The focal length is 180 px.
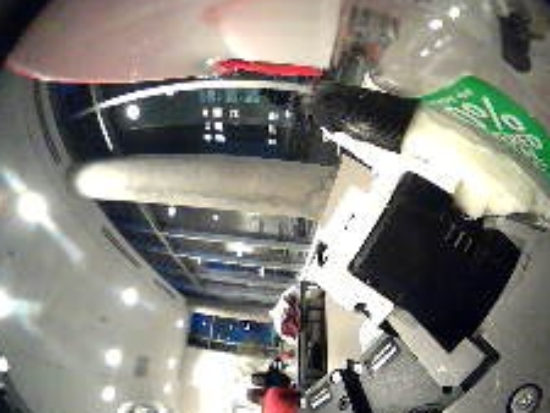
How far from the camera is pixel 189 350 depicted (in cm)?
502.4

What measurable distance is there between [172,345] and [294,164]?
21.453 feet

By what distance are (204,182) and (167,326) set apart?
5.495 metres

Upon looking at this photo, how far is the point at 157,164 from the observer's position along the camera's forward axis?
1.899m

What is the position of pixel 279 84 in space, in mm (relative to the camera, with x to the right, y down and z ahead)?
(20, -1227, 1688)

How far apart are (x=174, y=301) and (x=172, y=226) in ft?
10.869

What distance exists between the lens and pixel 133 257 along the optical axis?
3808 mm

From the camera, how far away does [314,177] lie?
183.1 centimetres

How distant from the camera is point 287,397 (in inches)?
51.75

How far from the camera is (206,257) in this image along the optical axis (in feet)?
13.935

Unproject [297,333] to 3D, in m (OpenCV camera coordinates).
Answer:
(0.176, 1.153, 1.438)

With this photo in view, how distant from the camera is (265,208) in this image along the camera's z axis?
6.389 ft

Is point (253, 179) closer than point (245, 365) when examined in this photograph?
Yes

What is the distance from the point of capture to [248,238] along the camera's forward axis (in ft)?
12.257

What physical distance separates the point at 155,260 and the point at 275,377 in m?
4.697

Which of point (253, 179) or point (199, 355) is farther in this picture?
point (199, 355)

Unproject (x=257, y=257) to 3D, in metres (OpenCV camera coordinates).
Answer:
(-0.422, 1.207, 4.285)

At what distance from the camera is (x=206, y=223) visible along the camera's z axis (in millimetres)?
3819

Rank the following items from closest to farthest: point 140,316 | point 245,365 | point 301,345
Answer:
point 301,345, point 140,316, point 245,365

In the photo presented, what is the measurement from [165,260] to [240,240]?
2.890 m

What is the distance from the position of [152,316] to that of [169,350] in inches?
55.68

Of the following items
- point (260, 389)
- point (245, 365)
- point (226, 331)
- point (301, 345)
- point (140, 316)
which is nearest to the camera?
point (301, 345)

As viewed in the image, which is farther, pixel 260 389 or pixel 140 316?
pixel 140 316
